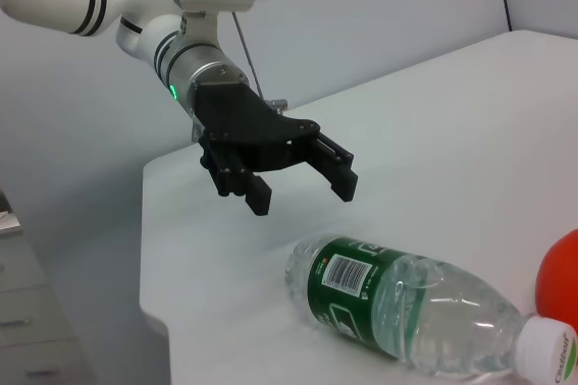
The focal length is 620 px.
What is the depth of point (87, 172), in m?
0.889
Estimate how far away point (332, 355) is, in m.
0.401
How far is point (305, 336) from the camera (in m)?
0.427
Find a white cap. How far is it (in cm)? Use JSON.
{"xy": [544, 346], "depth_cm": 30.0}
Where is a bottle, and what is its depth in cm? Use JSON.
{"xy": [413, 308], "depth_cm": 34.3}
